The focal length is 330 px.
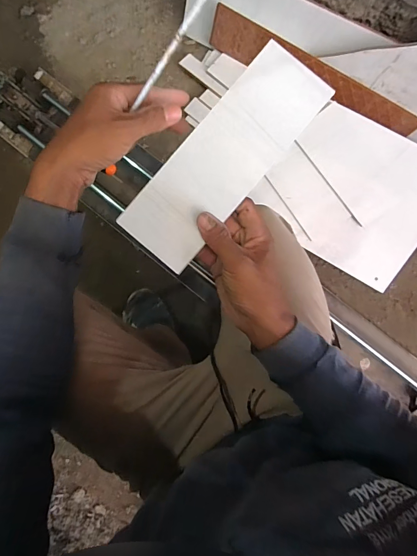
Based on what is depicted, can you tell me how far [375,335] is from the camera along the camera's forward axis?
2.613 feet

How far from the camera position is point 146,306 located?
0.819 m

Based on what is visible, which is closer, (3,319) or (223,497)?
(223,497)

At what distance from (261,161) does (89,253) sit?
594 millimetres

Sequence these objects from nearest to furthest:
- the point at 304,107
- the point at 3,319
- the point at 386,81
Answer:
the point at 3,319
the point at 304,107
the point at 386,81

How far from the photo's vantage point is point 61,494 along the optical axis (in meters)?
0.842

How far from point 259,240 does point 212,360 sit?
0.758 ft

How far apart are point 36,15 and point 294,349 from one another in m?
1.086

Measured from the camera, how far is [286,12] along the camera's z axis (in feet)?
2.291

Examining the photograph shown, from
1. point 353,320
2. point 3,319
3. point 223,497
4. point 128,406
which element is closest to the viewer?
point 223,497

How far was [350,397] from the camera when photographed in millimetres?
375

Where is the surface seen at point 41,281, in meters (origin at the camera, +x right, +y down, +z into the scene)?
(-0.164, 0.003, 0.314)

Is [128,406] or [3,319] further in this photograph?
[128,406]

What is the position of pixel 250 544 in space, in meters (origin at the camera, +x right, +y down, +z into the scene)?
(0.025, 0.163, 0.219)

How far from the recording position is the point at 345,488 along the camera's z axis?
0.253m

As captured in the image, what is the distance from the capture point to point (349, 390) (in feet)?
1.241

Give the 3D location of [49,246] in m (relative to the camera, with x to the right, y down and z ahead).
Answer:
(-0.154, -0.031, 0.308)

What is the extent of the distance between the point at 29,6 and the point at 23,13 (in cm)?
2.7

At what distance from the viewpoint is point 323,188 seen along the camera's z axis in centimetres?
77.2

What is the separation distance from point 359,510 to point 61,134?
1.233 ft

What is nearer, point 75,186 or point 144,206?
point 75,186

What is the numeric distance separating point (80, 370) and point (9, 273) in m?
0.164

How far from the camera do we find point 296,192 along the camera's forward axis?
78.9 cm
